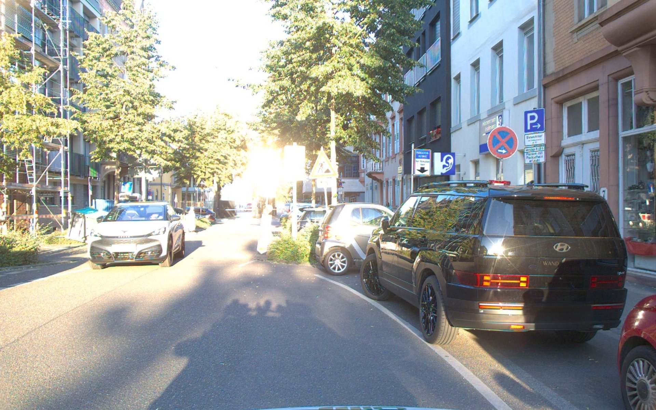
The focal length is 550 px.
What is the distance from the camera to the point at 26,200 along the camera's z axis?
92.3ft

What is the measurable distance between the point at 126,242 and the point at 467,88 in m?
13.5

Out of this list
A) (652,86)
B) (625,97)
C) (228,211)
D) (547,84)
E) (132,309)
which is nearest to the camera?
(132,309)

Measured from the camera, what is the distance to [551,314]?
521 centimetres

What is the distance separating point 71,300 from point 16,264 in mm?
6724

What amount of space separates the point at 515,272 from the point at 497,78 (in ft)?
46.6

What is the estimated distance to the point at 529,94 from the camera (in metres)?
15.3

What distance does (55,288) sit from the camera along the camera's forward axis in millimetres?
10087

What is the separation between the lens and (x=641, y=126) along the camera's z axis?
37.7ft

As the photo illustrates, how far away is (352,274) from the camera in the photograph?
12.2 m

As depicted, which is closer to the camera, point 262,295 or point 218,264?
point 262,295

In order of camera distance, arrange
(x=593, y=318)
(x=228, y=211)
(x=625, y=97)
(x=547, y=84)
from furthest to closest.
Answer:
(x=228, y=211) > (x=547, y=84) > (x=625, y=97) > (x=593, y=318)

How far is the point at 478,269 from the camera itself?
5308 mm

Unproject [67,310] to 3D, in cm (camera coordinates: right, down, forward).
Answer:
(-376, 147, 780)

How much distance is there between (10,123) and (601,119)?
14.5m

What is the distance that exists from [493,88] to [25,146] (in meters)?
14.3

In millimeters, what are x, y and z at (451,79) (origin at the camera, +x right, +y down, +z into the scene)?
(4837, -4796, 22659)

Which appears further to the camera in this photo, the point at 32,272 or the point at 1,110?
the point at 1,110

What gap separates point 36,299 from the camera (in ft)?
28.8

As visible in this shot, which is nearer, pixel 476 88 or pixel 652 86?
pixel 652 86

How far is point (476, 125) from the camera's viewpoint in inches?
770

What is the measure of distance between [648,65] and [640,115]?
2.30 metres

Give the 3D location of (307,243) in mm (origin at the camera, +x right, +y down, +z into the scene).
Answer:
(-718, 1097, 15104)
